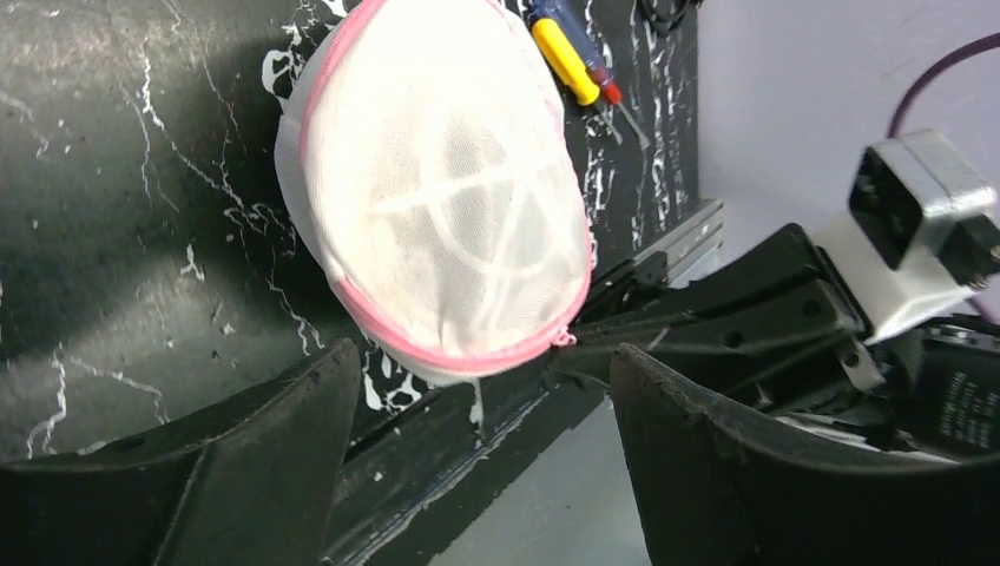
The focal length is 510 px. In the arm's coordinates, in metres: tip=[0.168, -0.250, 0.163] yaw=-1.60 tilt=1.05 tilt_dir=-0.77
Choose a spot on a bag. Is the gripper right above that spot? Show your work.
Bag: at (425, 165)
Where the gripper would land: (385, 323)
Error right in the picture ≈ 0.017 m
Error up in the picture ≈ 0.055 m
Picture right, in the arm's axes = (cos(yaw), sin(yaw)) = (cos(-1.60), sin(-1.60)) = (-0.029, -1.000)
Picture up, in the arm's axes = (-sin(yaw), cos(yaw)) = (1.000, -0.029)
Move = error right × picture right + error up × picture up = 0.017 × (-0.029, -1.000) + 0.055 × (1.000, -0.029) = (0.055, -0.019) m
New position = tip + move = (0.168, -0.250) + (0.055, -0.019) = (0.223, -0.269) m
Length of the move = √(0.055² + (-0.019)²) = 0.058 m
Lined up (within 0.02 m)? 0.058 ≥ 0.02, so no
